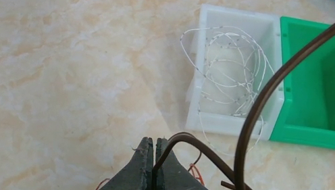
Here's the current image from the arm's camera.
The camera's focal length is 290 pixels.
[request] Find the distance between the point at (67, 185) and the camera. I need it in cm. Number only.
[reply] 38.3
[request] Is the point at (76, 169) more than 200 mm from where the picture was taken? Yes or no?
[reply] yes
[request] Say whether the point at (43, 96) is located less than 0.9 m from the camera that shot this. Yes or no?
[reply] yes
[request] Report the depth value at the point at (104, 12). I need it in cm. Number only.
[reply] 51.0
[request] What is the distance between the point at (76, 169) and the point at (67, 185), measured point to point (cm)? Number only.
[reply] 2.3
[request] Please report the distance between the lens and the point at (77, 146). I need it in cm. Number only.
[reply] 40.6
